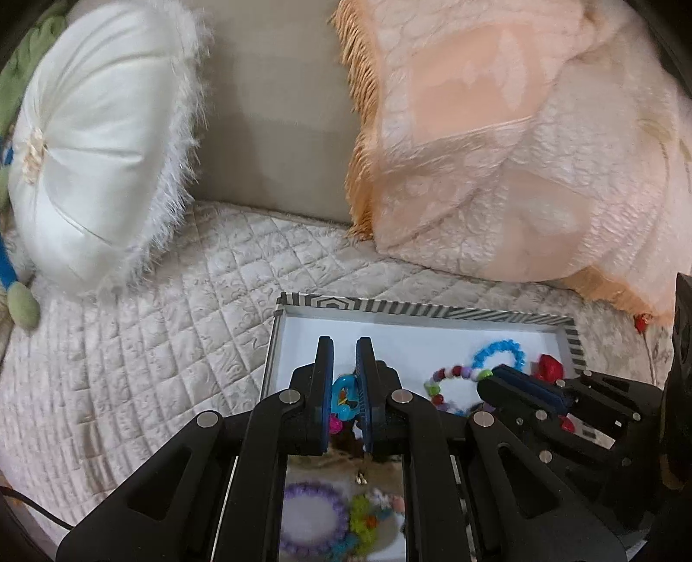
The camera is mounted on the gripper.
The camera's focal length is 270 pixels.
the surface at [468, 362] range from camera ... 22.5 centimeters
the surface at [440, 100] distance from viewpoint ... 16.0 centimeters
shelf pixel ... not in frame
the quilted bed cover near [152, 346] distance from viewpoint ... 20.4 centimeters
